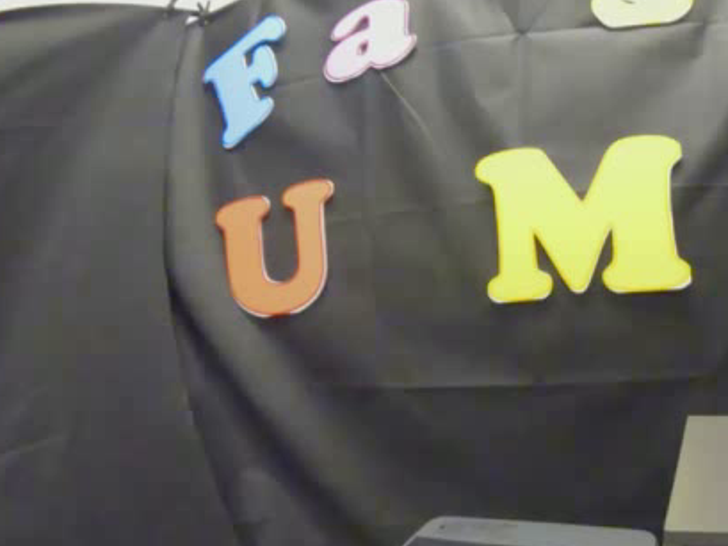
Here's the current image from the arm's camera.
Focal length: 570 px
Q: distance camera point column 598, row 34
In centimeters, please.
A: 36.0 cm.
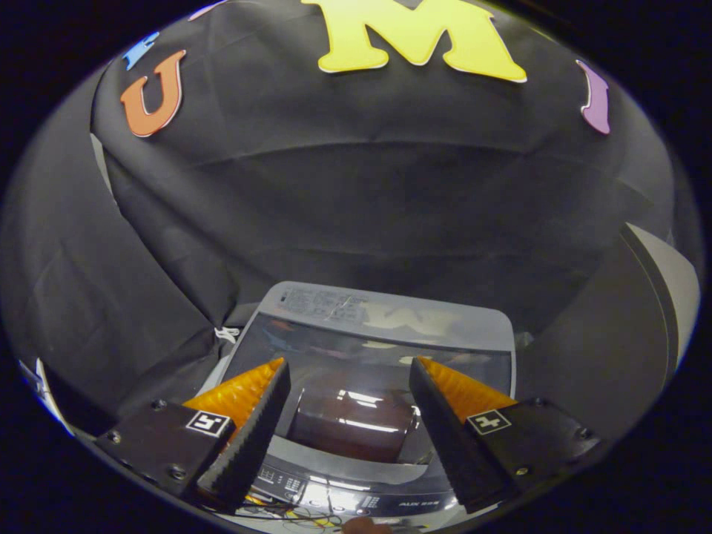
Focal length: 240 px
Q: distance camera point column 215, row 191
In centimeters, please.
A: 32.9 cm.
